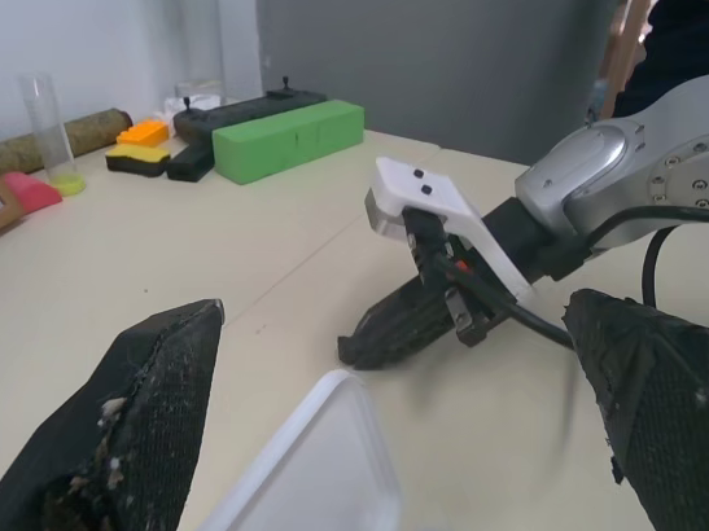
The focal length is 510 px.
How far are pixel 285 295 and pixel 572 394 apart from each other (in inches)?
8.20

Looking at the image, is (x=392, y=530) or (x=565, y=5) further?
(x=565, y=5)

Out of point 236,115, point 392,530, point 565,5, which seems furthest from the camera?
point 565,5

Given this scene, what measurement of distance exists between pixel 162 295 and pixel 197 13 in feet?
1.597

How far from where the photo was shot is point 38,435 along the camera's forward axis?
0.200 feet

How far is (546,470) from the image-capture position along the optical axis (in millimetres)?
262

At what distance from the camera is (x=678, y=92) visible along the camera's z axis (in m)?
0.240

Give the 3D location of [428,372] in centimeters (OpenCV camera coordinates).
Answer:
(4.6, 6.6, 31.7)

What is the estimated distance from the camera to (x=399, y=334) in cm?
29.5

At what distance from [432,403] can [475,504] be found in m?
0.063

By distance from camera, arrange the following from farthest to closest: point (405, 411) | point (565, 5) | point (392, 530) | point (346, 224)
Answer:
point (565, 5) > point (346, 224) > point (405, 411) > point (392, 530)

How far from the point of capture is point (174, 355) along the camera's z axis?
77 millimetres

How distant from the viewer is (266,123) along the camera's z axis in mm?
594

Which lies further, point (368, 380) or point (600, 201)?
point (368, 380)

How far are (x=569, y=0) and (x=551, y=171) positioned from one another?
76.3 centimetres

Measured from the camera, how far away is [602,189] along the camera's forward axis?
245mm

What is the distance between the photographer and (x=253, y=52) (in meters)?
0.850

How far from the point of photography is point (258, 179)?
0.581m

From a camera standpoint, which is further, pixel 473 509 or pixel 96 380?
pixel 473 509

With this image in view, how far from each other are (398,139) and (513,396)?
486mm

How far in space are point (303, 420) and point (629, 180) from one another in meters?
0.184

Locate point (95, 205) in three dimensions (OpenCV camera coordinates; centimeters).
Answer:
(-26.6, -6.2, 52.2)

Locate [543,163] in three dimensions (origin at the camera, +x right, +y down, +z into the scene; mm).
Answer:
(101, -55, 273)
